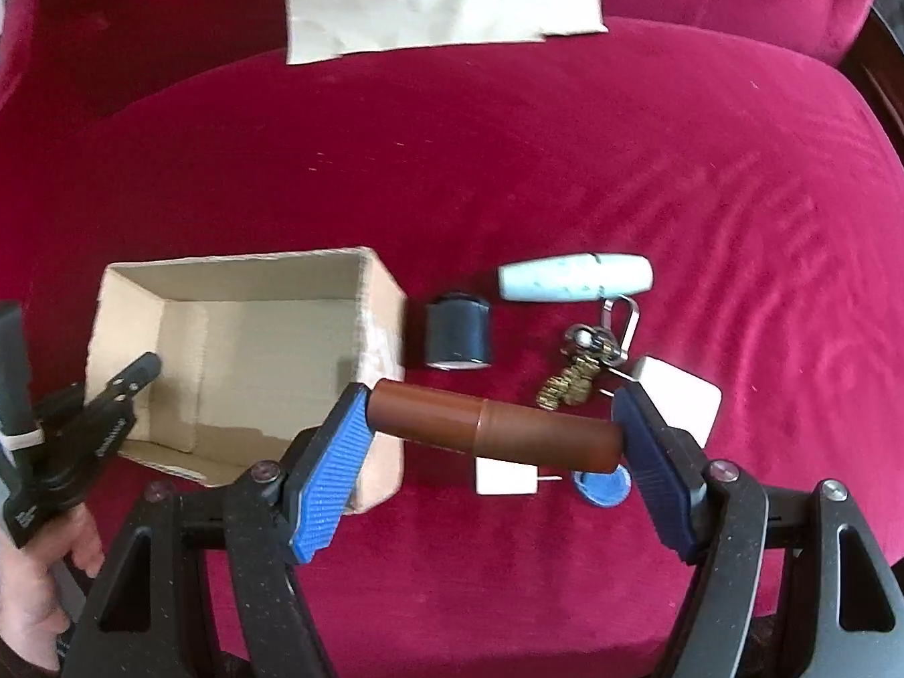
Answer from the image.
In the wrist camera image, does the blue disc need to be moved right or left to be at the open cardboard box at (377, 312)?
left
Relative to the camera, is the dark jar closer or farther than the brown cylinder?
farther
Does the pale blue tube have a width below 4 cm?
yes
To bring the brown cylinder to the white charger, should the robot move it toward the left or the right side of the image?
right
camera frame: the location of the open cardboard box at (377, 312) relative to the dark jar at (458, 332), as left/right, up/down, forward/back distances? Measure in centimetres.
3.4 cm left, 1.2 cm up and 2.7 cm back
Is the open cardboard box at (377, 312) on the right-hand or left-hand side of the pale blue tube in this picture?
left
If the white charger at (682, 402) marks the destination, how far should the small white plug at (504, 476) travel left/right, up/down and forward/back as the camera sees it? Measure in centimetres.
9.4 cm right, 3.2 cm up and 0.8 cm forward
Would a robot that picked up the brown cylinder and carried it to the pale blue tube need to move it farther from the camera or closer to the camera?
farther
